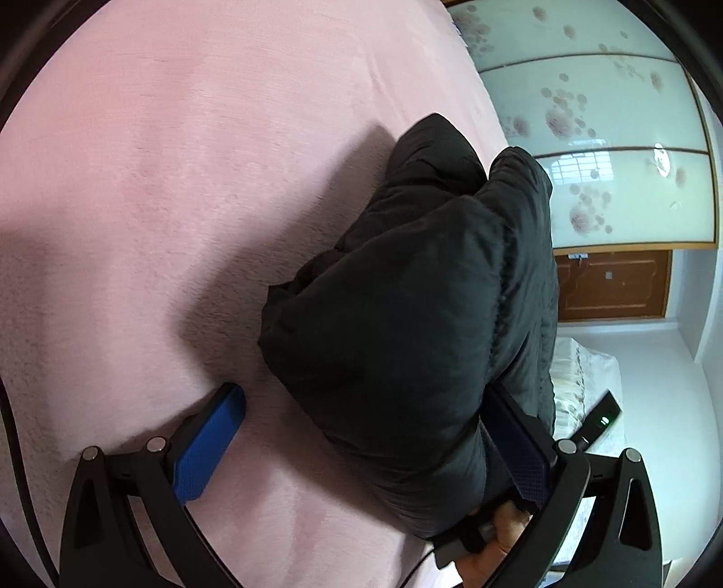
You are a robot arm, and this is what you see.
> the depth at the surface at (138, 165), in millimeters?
79mm
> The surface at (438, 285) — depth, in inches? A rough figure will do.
3in
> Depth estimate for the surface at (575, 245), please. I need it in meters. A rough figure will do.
1.61m
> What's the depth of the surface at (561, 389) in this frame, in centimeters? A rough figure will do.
130cm
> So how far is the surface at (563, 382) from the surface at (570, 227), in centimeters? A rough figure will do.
111cm
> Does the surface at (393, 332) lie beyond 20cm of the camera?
No
